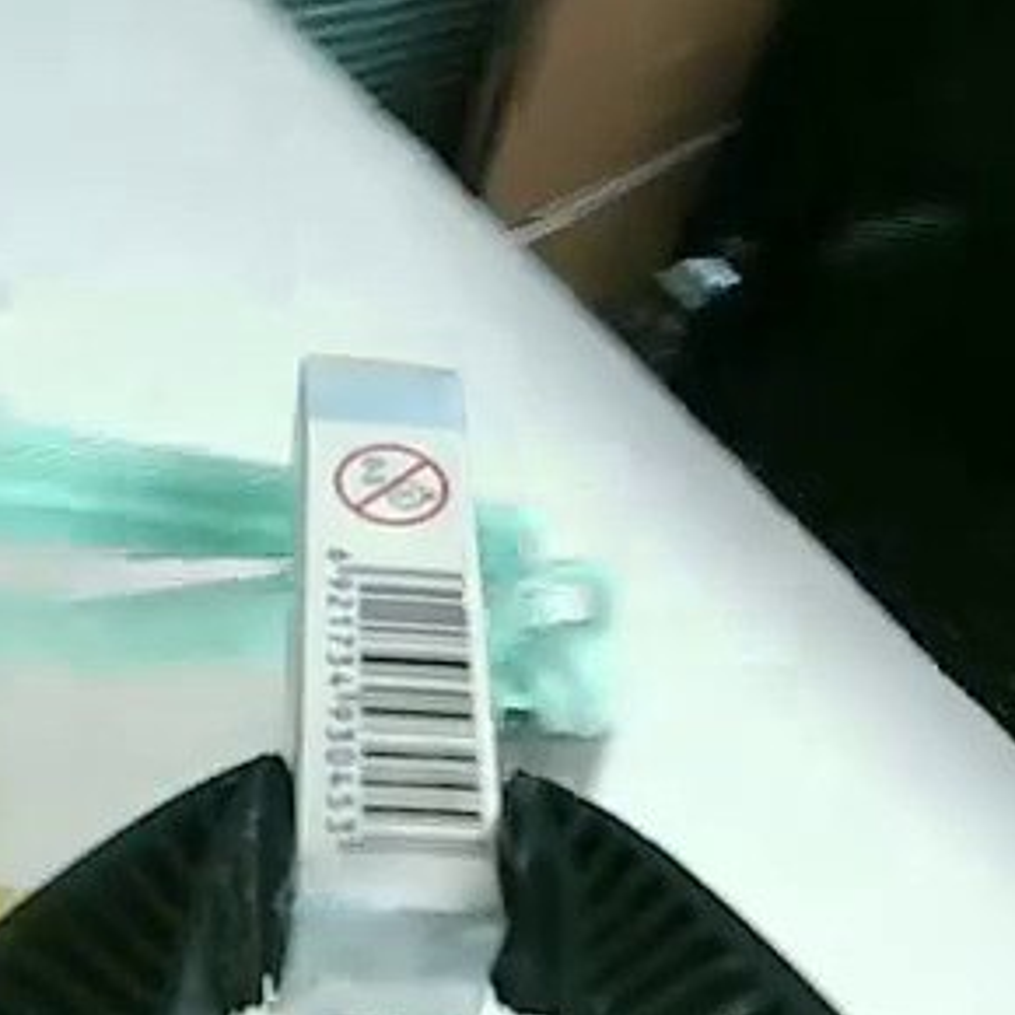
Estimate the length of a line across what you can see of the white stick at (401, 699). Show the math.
Real size ≈ 1.8 cm
Edge pixels: (294, 696), (486, 702)
Apparent size = sqrt((486 - 294)^2 + (702 - 696)^2) = 192 px
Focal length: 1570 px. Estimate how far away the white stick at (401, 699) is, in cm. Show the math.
Distance = focal length * real size / apparent size = 1570 * 1.8 / 192 = 14.7 cm
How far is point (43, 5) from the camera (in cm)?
60.5
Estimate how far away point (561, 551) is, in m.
0.533
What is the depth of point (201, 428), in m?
0.501
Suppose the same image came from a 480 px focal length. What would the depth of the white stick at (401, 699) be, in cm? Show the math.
Distance = focal length * real size / apparent size = 480 * 1.8 / 192 = 4.5 cm
